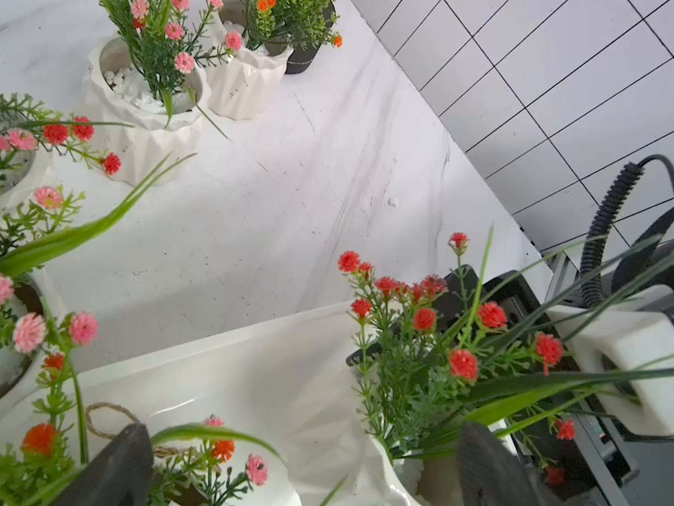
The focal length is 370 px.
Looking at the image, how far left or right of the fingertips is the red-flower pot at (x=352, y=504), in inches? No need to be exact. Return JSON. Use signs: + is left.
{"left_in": -1}
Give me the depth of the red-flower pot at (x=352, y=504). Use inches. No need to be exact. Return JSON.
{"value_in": 7}
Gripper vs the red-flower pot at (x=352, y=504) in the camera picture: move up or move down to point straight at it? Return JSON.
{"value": "down"}
